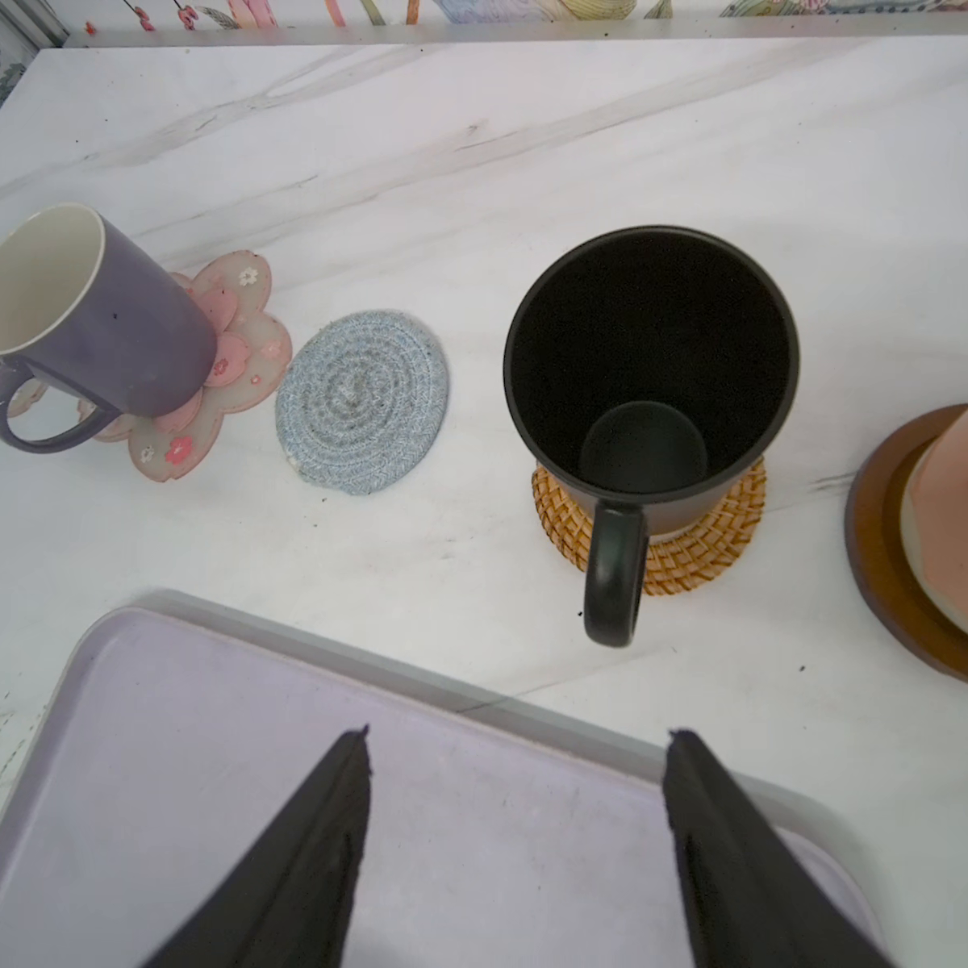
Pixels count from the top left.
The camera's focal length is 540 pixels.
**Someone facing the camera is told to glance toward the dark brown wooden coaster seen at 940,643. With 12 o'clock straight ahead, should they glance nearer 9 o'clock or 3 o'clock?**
9 o'clock

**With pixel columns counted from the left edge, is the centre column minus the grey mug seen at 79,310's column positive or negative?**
positive

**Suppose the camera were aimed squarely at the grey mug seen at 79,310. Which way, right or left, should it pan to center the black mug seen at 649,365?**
right

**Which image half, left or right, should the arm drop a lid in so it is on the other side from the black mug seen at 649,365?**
left

